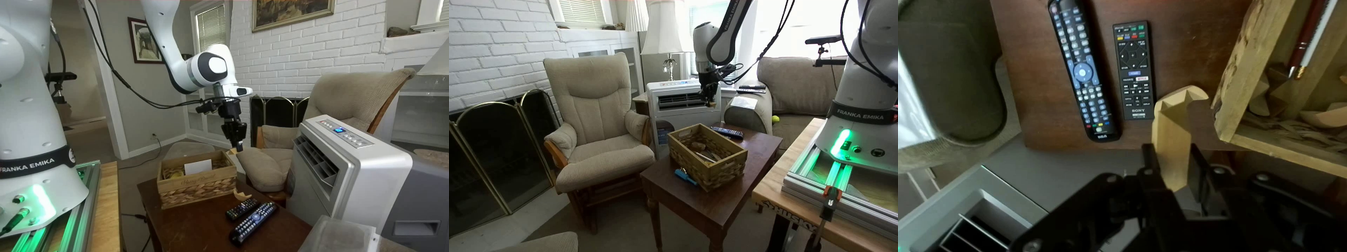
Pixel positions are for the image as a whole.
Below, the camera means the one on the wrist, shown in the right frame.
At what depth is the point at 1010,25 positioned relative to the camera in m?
0.376

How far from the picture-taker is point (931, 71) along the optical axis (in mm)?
346

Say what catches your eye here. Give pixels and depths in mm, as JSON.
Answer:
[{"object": "light wooden chip", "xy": [1173, 165], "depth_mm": 165}, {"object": "dark red pen", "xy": [1306, 42], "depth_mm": 292}]

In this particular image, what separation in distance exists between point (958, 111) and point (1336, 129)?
51.6cm

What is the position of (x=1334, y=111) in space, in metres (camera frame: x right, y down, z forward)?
(0.249, -0.019, 0.304)

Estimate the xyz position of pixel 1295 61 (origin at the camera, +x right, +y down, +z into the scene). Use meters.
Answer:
(0.201, -0.079, 0.302)

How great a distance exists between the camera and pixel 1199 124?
1.209 ft

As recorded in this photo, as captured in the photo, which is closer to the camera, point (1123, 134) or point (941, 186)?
point (1123, 134)

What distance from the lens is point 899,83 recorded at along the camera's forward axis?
0.319 meters

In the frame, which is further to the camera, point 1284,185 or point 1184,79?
point 1184,79

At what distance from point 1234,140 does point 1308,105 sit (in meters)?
0.143

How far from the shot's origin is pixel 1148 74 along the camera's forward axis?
0.340 meters

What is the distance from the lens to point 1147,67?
0.336 m

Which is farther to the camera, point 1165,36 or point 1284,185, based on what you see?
point 1165,36

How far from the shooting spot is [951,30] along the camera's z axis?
0.384 meters

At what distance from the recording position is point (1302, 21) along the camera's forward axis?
29.3 centimetres

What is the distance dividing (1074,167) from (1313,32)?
1.257 feet

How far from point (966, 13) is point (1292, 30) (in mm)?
466
